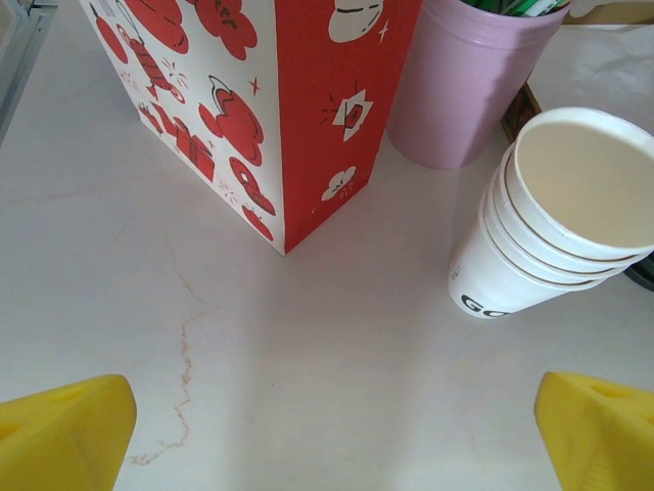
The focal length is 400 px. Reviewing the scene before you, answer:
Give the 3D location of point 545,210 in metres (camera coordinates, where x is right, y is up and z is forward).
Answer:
(0.105, 0.017, 0.192)

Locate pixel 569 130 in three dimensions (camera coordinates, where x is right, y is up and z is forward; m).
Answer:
(0.132, 0.063, 0.218)

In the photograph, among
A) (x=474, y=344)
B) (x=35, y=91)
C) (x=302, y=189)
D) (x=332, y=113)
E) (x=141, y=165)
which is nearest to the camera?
(x=332, y=113)

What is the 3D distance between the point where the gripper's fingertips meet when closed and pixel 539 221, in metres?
0.148

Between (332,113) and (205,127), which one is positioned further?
(205,127)

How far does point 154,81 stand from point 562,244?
0.277 m

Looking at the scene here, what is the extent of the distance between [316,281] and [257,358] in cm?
7.7

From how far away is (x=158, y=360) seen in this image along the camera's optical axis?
0.301 metres

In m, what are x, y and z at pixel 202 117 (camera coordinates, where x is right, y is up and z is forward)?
(-0.083, 0.085, 0.265)

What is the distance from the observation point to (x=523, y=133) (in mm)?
210

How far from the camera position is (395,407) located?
0.967ft

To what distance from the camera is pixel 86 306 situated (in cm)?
31.6

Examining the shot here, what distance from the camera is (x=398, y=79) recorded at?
26.6 centimetres

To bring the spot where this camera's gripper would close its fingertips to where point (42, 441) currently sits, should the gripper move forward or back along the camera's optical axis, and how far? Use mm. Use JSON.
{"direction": "back", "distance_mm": 26}

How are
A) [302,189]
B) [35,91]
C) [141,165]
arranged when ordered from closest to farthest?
[302,189], [141,165], [35,91]

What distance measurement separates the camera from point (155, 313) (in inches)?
12.44

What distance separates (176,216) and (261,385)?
165mm

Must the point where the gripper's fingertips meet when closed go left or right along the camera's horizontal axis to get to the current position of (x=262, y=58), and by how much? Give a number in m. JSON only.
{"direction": "left", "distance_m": 0.030}

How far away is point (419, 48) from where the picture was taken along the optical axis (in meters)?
0.303

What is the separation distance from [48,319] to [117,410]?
0.280m

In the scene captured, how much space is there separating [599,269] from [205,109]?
0.241 metres

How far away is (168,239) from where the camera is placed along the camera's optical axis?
344mm

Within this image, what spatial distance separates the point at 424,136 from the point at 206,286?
0.759ft

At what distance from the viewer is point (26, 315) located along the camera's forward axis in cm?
31.0

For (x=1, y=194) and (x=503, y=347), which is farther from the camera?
(x=1, y=194)

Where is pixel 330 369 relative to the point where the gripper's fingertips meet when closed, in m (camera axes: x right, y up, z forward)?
(0.001, -0.060, 0.211)
